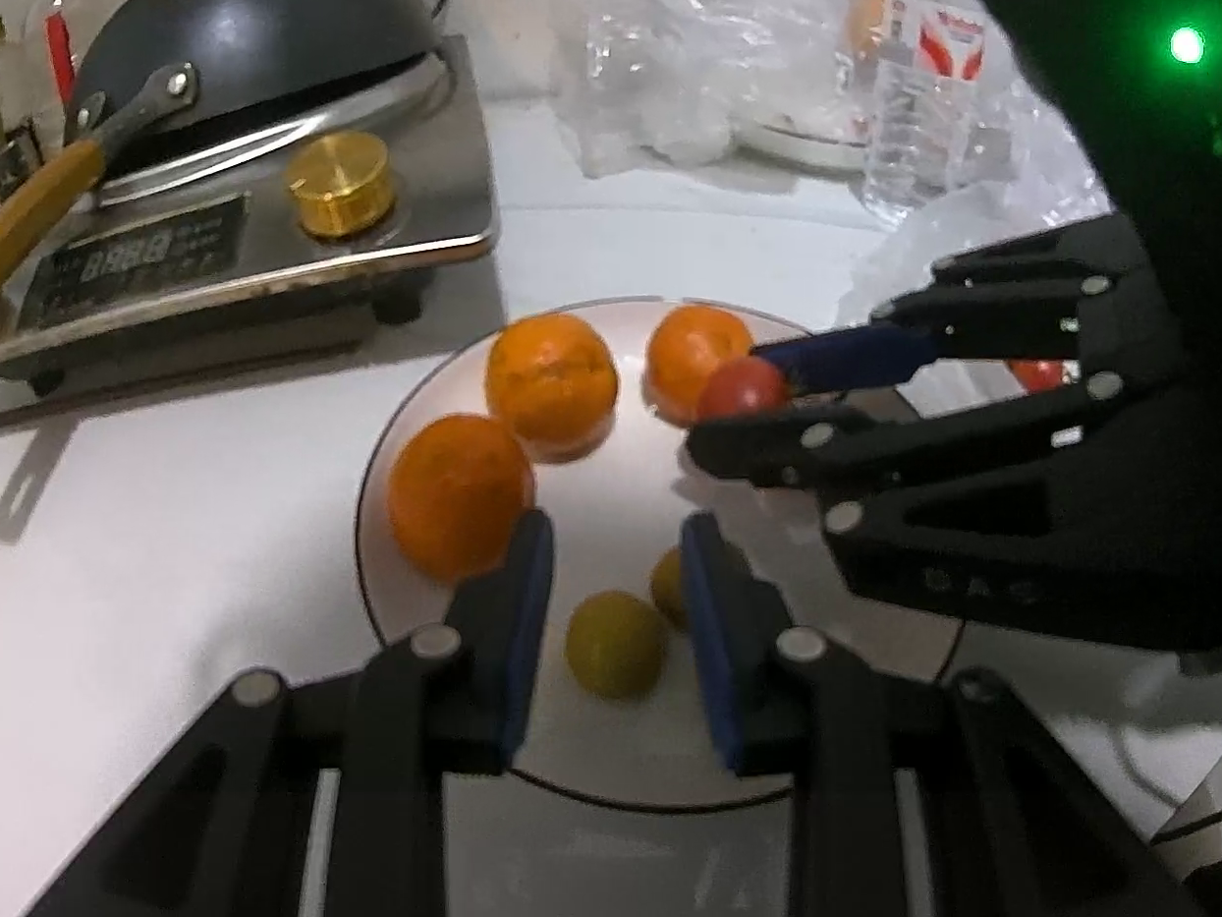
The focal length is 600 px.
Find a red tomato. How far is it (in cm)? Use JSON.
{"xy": [749, 382], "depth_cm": 16.5}
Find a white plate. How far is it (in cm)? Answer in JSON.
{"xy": [618, 507], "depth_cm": 18.7}
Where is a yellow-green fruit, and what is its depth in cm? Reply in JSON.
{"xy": [613, 631], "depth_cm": 13.3}
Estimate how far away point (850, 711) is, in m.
0.06
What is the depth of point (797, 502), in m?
0.19
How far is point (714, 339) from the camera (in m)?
0.20
